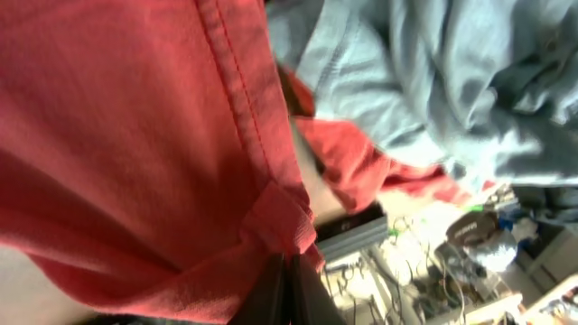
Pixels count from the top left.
Please compute the straight-line distance between the spot at (43,310) and the light grey-blue T-shirt at (433,73). Measure in mm. No need to be exact. Reply in plain English.
=> ~426 mm
For this image, determine the depth of the light grey-blue T-shirt at (433,73). Measure in mm. No need to be exact. Reply in plain English.
=> I'd say 145 mm.
What's the camera's distance to the spot at (432,127)? Measure in mm. No need to be exact. Reply in plain English.
=> Somewhere near 161 mm.
